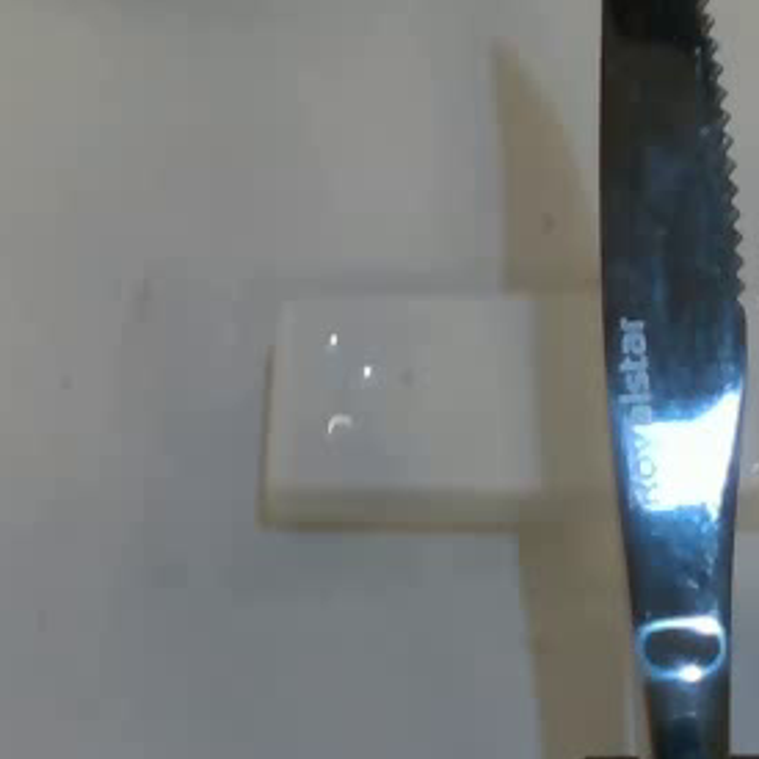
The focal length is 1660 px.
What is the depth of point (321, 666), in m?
0.25
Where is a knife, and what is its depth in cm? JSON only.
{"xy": [669, 318], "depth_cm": 16.9}
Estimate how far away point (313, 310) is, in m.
0.26
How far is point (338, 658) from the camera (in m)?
0.25
